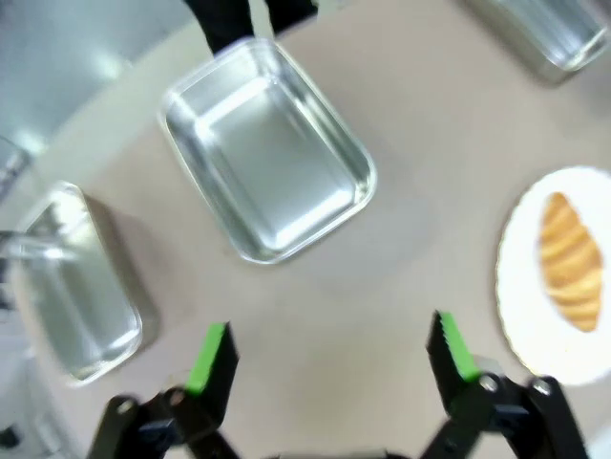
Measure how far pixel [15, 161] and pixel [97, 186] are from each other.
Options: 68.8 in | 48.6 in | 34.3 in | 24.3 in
68.8 in
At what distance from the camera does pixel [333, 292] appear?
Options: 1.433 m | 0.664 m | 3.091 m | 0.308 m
0.308 m
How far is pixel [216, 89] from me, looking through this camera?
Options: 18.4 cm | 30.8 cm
30.8 cm
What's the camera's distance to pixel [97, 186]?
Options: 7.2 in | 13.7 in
13.7 in
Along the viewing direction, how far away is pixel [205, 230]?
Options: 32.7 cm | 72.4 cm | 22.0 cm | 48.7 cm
32.7 cm
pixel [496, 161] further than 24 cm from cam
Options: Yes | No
Yes
